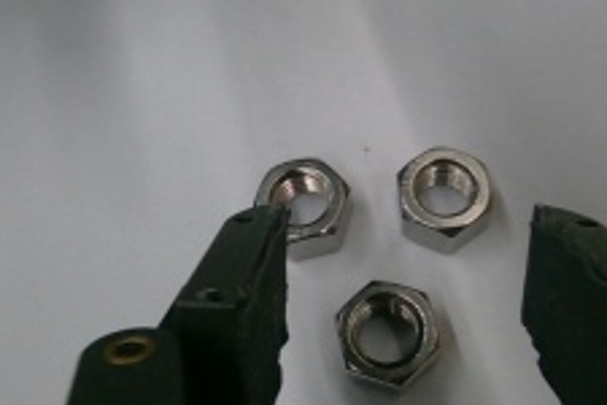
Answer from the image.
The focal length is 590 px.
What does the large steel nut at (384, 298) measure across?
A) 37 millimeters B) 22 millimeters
B) 22 millimeters
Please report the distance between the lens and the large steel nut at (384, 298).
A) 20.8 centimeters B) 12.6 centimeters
B) 12.6 centimeters
